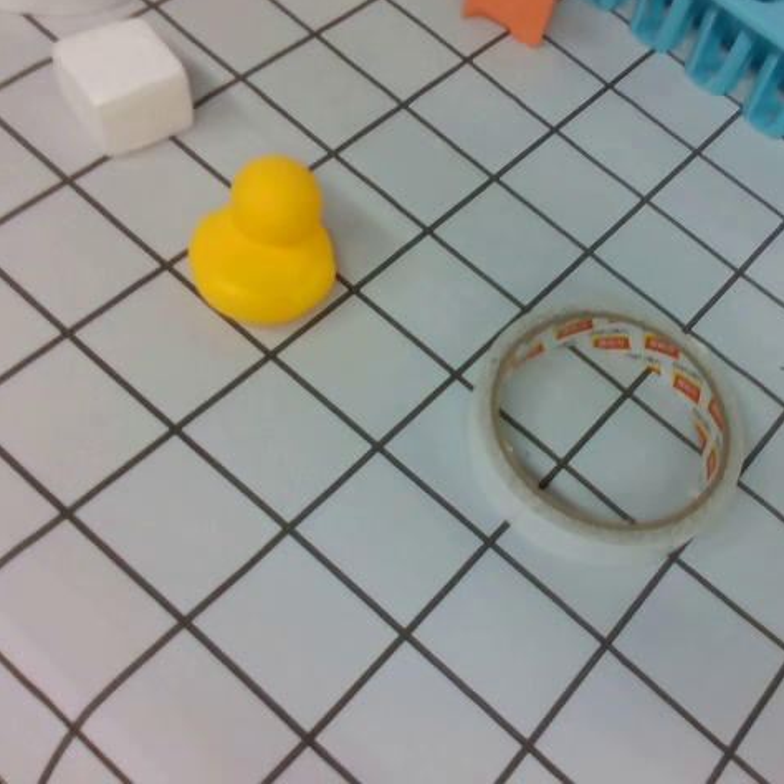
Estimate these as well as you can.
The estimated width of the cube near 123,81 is 41 millimetres.
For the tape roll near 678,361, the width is 94 millimetres.
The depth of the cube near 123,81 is 338 millimetres.
